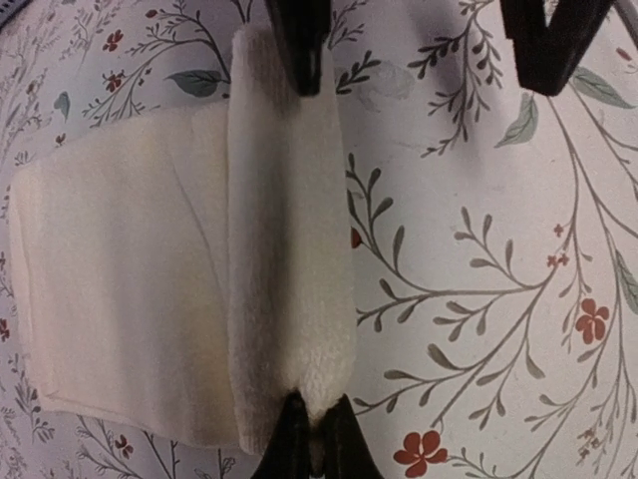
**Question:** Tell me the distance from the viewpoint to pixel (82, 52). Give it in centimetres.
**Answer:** 16.3 centimeters

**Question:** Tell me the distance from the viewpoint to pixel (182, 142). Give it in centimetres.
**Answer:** 12.8 centimeters

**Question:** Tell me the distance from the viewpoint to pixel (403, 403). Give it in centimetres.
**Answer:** 10.3 centimeters

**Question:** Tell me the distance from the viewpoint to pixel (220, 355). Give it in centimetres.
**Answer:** 11.3 centimeters

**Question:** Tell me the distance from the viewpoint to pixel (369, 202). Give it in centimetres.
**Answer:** 11.4 centimeters

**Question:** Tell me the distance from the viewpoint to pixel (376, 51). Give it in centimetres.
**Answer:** 12.0 centimeters

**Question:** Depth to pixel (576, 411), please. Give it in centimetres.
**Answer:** 8.8 centimeters

